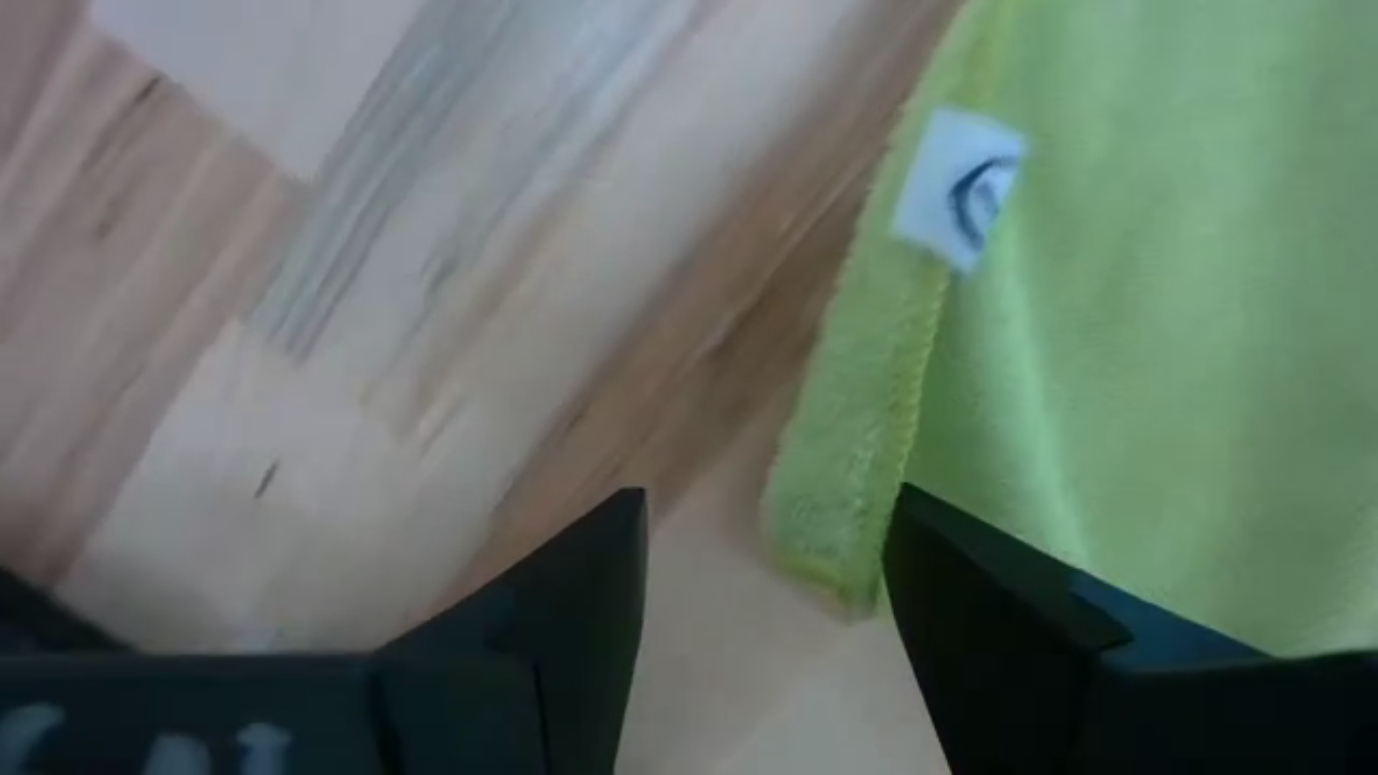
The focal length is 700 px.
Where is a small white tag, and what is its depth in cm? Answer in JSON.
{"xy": [969, 160], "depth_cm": 10.4}
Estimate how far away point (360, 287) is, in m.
0.126
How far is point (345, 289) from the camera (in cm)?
12.6
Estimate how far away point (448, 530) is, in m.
0.138
